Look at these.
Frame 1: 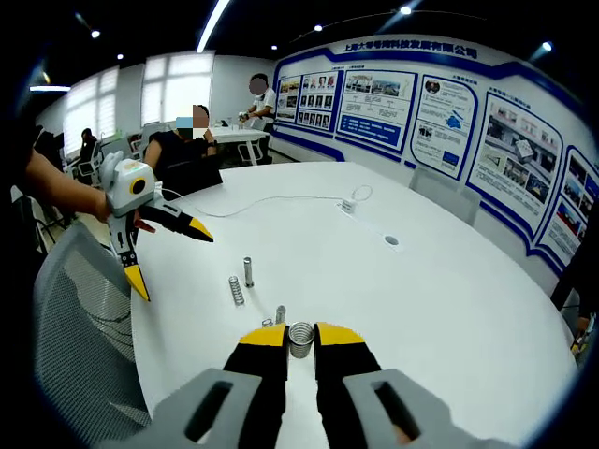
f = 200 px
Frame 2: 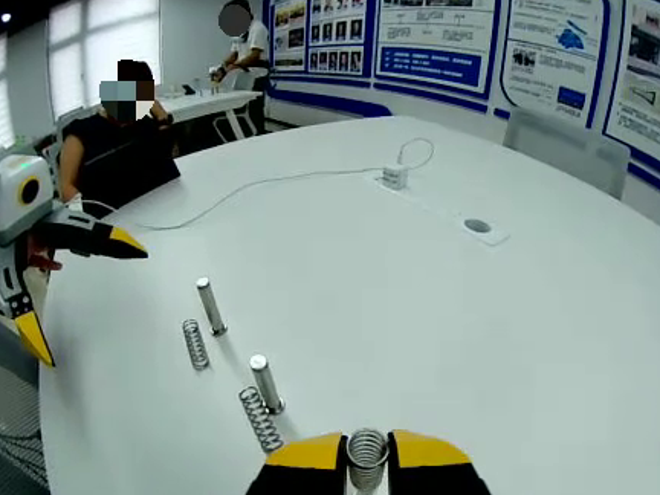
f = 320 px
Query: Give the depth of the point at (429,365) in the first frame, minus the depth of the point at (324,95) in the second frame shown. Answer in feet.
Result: -10.5 feet
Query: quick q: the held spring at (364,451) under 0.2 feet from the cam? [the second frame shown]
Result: no
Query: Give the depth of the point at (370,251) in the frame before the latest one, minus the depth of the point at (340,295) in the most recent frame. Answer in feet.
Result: 0.4 feet
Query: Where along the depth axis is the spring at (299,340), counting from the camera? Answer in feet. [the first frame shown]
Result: 0.4 feet
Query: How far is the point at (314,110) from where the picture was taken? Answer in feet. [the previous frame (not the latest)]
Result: 9.7 feet
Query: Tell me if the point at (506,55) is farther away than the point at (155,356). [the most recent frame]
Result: yes
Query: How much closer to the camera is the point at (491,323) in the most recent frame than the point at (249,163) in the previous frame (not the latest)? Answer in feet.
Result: 7.0 feet
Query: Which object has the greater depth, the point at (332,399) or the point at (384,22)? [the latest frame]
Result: the point at (384,22)
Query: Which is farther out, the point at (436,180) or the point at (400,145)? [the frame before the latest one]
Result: the point at (400,145)
